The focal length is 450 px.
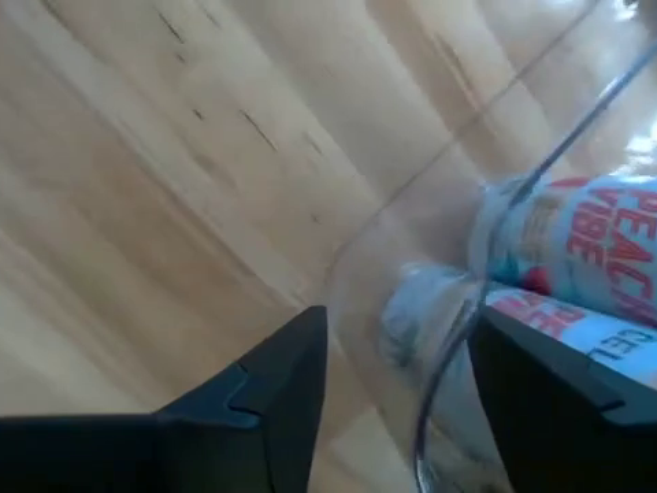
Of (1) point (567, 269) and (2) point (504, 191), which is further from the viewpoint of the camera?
(2) point (504, 191)

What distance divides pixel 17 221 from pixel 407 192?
0.14m

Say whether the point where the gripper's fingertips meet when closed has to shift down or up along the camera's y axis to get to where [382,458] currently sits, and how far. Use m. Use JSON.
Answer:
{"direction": "down", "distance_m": 0.082}

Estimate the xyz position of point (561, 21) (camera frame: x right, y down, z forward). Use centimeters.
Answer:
(11.3, -11.0, 20.6)

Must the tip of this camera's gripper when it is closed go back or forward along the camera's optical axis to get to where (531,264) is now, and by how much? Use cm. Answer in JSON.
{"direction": "forward", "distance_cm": 5.4}

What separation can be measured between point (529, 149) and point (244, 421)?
0.20 meters

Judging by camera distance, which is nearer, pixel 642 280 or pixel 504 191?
pixel 642 280

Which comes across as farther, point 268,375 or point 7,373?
point 7,373

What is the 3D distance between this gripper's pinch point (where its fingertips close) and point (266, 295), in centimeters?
8.6

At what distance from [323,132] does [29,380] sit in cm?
13.8

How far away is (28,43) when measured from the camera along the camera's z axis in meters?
0.15

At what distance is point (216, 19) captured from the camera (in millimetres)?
162

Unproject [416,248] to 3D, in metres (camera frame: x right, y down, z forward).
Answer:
(0.040, 0.001, 0.197)

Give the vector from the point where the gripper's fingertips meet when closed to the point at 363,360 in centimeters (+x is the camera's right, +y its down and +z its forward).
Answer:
(-0.3, 3.2, 8.9)

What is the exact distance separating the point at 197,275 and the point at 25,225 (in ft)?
0.19

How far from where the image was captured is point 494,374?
8.7cm

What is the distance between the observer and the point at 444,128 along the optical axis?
19.5 centimetres

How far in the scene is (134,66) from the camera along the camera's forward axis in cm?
15.7

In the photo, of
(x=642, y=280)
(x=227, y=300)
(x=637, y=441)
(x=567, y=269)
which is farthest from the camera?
(x=227, y=300)

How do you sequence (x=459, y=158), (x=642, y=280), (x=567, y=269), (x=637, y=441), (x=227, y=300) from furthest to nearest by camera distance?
(x=459, y=158) → (x=227, y=300) → (x=567, y=269) → (x=642, y=280) → (x=637, y=441)

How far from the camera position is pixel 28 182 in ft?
0.50

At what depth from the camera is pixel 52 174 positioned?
0.506 feet

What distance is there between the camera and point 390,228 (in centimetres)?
19.3

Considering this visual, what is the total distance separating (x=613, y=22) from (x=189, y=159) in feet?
0.72

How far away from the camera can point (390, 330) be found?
18.5 cm

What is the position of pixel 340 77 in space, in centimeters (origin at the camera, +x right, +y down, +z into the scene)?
(0.5, -6.8, 17.8)

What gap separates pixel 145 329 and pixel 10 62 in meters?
0.10
